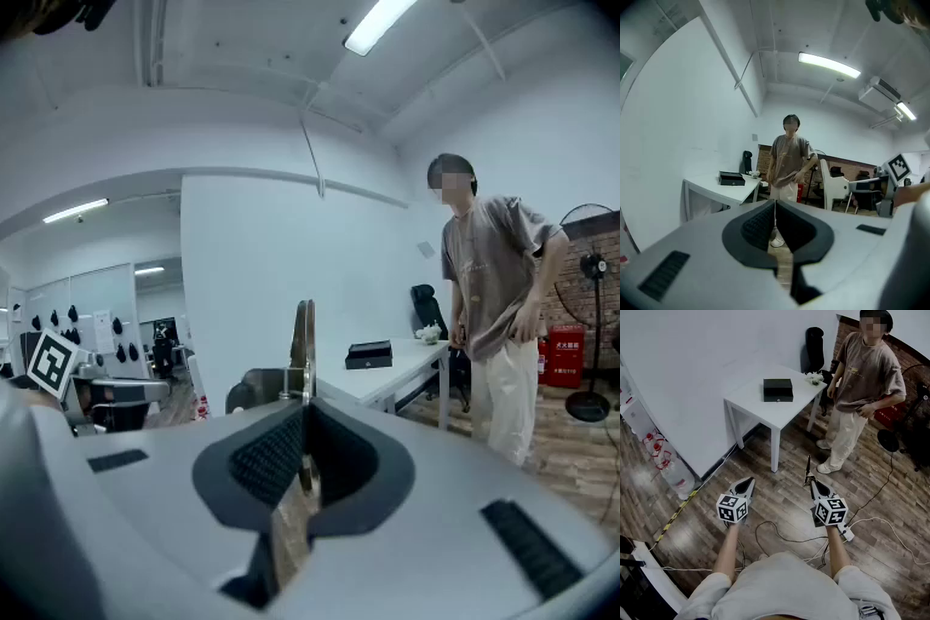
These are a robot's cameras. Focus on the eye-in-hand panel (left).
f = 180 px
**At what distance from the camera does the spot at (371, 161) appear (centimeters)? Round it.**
170 centimeters.

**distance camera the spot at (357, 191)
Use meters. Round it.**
1.58 meters.

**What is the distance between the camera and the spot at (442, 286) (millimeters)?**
1952 millimeters.

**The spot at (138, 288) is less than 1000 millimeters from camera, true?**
No.

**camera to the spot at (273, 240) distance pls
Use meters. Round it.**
1.19 meters.

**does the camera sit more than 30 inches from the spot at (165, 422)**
Yes.

